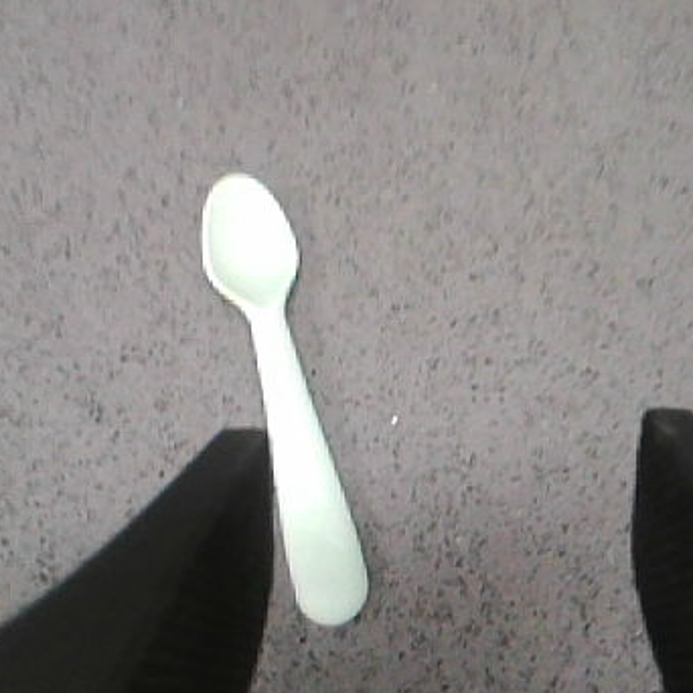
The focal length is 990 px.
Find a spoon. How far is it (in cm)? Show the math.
Position in the image: (278, 400)
Edges: (230, 176), (342, 622)
Size in pixels = √((342 - 230)² + (622 - 176)²) = 460 px
Actual size ≈ 16.6 cm
Distance = focal length × actual size / size in pixels = 990 × 16.6 / 460 = 35.7 cm
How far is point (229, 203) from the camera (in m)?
0.372
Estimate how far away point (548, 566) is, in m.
0.317
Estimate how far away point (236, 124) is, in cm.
39.6
